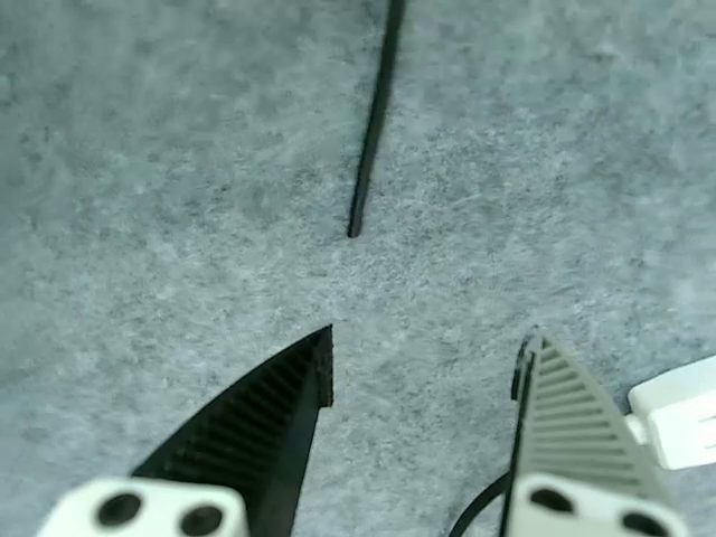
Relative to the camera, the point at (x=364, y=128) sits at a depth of 5.6 inches.
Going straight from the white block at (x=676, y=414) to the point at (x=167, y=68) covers 7.5 inches.
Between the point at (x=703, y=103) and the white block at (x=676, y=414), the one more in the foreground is the point at (x=703, y=103).
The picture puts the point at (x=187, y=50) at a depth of 5.3 inches.
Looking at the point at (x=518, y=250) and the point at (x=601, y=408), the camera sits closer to the point at (x=601, y=408).
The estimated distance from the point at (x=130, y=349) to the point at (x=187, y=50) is 4.1 inches.
